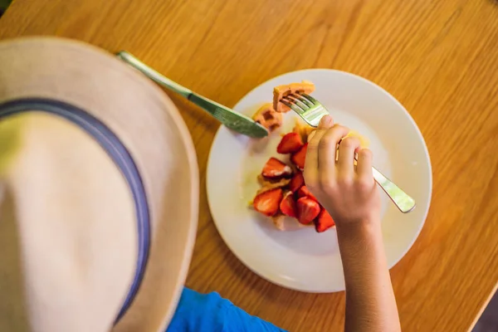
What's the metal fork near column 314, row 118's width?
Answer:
0.021 meters
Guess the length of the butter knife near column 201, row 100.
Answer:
0.204 meters
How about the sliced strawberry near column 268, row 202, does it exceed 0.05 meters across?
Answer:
no
